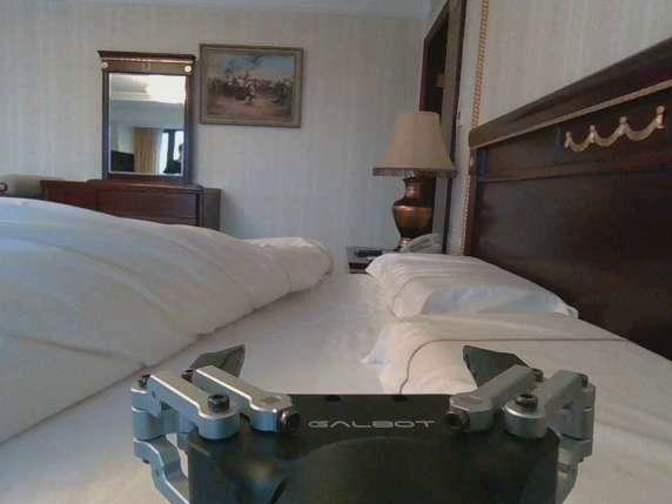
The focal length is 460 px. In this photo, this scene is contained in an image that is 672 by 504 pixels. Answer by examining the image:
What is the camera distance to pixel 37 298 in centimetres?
60.4

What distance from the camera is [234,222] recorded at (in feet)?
12.246

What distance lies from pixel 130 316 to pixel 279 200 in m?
3.034

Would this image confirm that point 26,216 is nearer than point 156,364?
Yes

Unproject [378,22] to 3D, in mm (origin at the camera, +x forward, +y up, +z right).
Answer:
(3537, 1776, 332)

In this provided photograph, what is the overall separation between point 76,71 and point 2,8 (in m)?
0.712

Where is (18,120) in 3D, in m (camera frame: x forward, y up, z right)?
(3.621, 1.052, -2.538)

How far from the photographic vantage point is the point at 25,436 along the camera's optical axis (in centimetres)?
56.2

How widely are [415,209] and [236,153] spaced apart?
73.13 inches

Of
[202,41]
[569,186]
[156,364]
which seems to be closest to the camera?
[156,364]

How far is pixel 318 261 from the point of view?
1.517 meters

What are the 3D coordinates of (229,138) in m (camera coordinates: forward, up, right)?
(3.647, 0.907, -0.845)

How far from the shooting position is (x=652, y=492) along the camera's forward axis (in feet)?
1.118

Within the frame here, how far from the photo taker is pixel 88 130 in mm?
3632

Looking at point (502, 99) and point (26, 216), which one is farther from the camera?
point (502, 99)

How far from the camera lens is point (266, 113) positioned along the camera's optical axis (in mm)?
3616

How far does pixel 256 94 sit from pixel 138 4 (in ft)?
3.744

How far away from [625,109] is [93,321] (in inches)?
41.20

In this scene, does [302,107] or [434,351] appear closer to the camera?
[434,351]

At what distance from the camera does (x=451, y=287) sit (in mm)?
1140

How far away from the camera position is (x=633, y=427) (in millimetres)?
437

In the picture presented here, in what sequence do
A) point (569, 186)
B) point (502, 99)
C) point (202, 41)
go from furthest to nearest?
1. point (202, 41)
2. point (502, 99)
3. point (569, 186)

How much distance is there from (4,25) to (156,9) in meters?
1.202
